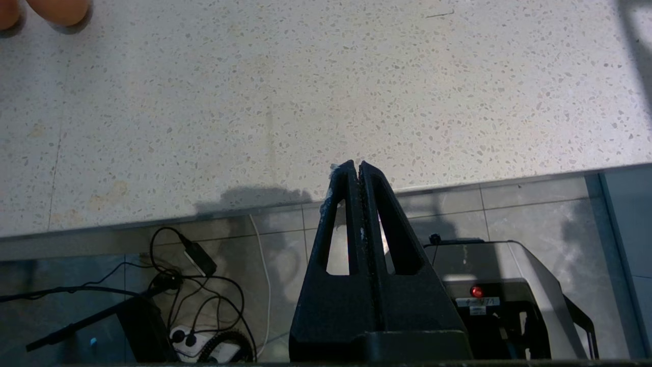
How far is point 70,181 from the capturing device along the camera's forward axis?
0.956 feet

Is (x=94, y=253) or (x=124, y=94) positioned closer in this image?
(x=124, y=94)

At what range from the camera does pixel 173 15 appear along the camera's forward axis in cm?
30.8

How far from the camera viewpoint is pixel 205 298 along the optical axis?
3.836 feet

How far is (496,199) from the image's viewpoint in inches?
44.56

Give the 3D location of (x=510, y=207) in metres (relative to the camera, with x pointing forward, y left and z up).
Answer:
(1.144, -0.643, -0.069)

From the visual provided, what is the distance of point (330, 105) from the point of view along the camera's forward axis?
0.950ft

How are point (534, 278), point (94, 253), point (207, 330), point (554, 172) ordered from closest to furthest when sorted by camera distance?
point (554, 172) < point (534, 278) < point (94, 253) < point (207, 330)

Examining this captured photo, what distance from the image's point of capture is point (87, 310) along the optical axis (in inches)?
47.23

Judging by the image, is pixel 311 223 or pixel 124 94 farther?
pixel 311 223

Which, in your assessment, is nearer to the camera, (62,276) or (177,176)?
(177,176)

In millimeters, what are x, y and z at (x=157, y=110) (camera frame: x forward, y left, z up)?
(298, 154, 70)

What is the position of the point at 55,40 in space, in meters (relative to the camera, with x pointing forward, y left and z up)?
(0.313, 0.259, 0.140)

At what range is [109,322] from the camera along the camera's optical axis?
1184 mm

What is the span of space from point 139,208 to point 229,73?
0.472ft

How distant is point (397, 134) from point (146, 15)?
0.261 m

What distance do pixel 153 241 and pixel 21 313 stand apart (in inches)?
21.61

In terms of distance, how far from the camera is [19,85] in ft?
1.009

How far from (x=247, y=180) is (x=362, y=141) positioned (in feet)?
0.344

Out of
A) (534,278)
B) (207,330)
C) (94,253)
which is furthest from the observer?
(207,330)

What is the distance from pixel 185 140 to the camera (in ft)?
0.964

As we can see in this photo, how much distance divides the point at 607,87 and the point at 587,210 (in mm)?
1083

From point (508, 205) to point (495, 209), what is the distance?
1.77 inches
